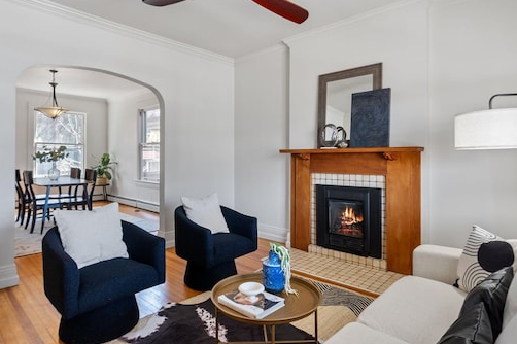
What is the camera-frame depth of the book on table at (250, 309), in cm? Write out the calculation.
Edge pixels: (218, 302), (284, 300)
True span parallel to the image plane ≈ 36.6 cm
Span in pixels = √((284 - 218)² + (302 - 300)²) = 66 px
Focal length ≈ 320 px
Distance from the camera = focal length × true span / span in pixels = 320 × 36.6 / 66 = 177.5 cm
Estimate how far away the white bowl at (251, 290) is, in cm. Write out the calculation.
Edge pixels: (238, 289), (264, 289)
True span parallel to the image plane ≈ 15.7 cm
Span in pixels = 264 - 238 = 26 px
Distance from the camera = focal length × true span / span in pixels = 320 × 15.7 / 26 = 193.2 cm
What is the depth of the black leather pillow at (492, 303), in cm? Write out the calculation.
Edge pixels: (511, 267), (495, 336)
True span parallel to the image plane ≈ 26.2 cm
Span in pixels = √((511 - 495)² + (336 - 267)²) = 71 px
Distance from the camera = focal length × true span / span in pixels = 320 × 26.2 / 71 = 118.1 cm
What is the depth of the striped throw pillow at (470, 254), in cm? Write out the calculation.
Edge pixels: (488, 230), (464, 291)
True span parallel to the image plane ≈ 38.4 cm
Span in pixels = √((488 - 464)² + (291 - 230)²) = 66 px
Distance from the camera = focal length × true span / span in pixels = 320 × 38.4 / 66 = 186.2 cm
